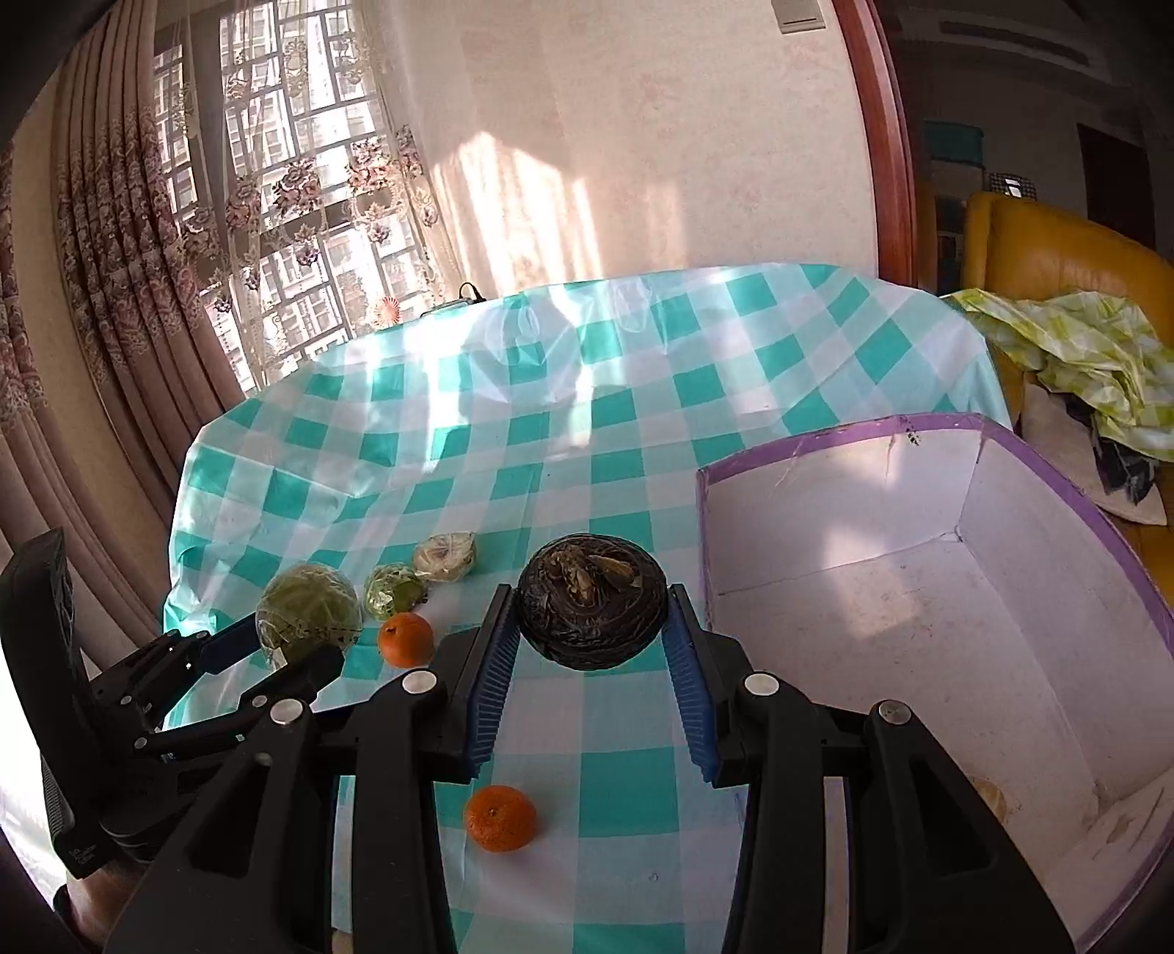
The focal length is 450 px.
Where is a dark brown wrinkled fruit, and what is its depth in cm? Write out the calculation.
Pixel: (593, 602)
Edges: (514, 602), (667, 602)
Apparent span = 667 - 514 = 153 px
Physical span ≈ 4.0 cm
Distance = focal length · physical span / apparent span = 450 · 4.0 / 153 = 11.8 cm
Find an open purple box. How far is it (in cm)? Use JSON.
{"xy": [953, 609], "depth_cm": 24.3}
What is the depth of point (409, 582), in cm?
36.2
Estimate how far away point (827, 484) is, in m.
0.28
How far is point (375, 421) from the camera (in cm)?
61.8
